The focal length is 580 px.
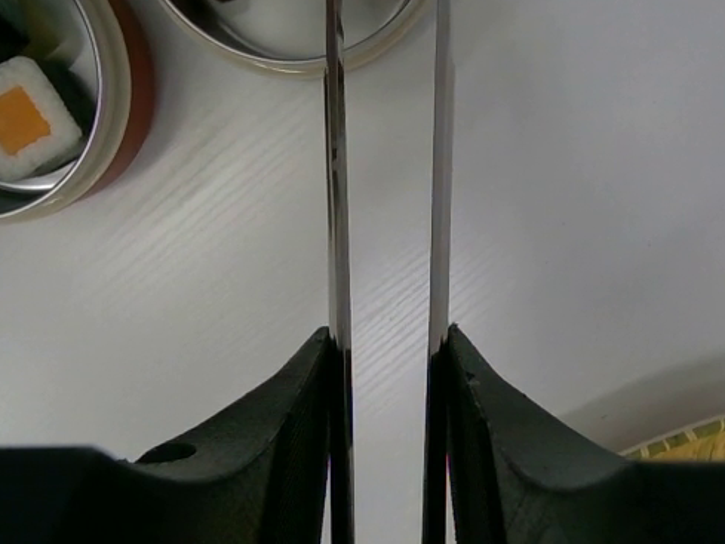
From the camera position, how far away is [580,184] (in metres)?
0.27

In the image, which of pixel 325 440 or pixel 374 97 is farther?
pixel 374 97

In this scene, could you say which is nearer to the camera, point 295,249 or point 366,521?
point 295,249

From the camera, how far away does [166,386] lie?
0.30 meters

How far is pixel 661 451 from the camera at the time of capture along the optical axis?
0.28 meters

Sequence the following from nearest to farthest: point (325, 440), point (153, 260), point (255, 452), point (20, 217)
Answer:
1. point (255, 452)
2. point (325, 440)
3. point (20, 217)
4. point (153, 260)

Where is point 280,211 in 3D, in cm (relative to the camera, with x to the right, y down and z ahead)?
(-3.8, -2.9, 27.6)

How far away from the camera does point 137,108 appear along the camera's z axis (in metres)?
0.24

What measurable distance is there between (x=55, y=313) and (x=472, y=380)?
0.825 ft

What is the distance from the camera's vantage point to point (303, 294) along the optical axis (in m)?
0.29

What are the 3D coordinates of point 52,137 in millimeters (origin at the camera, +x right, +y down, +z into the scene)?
(-124, -54, 239)

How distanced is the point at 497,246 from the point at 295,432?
0.691 ft

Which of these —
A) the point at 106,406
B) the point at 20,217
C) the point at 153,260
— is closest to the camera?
the point at 20,217

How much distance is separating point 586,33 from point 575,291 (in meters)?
0.12

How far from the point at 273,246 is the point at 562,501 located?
0.25m

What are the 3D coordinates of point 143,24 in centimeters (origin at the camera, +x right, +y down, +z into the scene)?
(-9.5, -10.7, 25.4)

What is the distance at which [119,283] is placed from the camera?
0.941 feet

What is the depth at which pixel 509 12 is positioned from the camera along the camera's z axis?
0.25 m

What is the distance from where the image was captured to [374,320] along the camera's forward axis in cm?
29.1

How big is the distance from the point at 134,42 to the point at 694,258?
0.28m

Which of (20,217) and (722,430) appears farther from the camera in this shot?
(722,430)

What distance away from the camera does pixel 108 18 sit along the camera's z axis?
21.6cm

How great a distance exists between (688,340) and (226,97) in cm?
26.0
